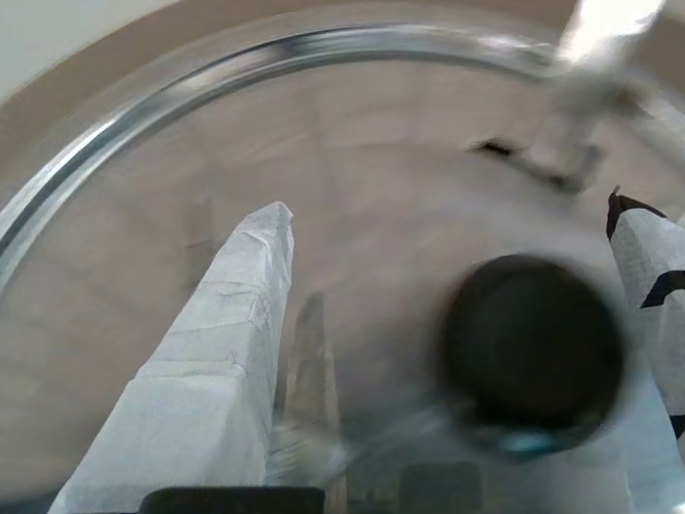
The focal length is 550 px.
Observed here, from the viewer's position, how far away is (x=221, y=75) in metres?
0.180

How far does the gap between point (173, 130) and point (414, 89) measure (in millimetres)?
76

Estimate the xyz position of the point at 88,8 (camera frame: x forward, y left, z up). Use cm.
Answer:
(21.1, 9.2, 9.1)

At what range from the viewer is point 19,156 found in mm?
176

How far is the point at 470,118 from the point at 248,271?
10.9 cm

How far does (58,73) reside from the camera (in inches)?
7.53

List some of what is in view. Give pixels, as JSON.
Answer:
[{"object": "black knob", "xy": [531, 351]}]

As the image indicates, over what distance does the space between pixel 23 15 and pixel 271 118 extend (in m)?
0.108

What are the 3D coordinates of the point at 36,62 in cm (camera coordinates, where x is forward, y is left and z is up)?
(20.2, 10.5, 6.7)

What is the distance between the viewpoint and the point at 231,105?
0.179 metres

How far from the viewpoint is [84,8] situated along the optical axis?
0.211m

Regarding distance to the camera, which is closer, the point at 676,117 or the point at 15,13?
the point at 676,117

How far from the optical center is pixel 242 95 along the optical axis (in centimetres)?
18.0

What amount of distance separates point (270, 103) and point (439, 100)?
0.054m

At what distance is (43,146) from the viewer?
0.581 ft

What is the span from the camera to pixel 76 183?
0.562ft
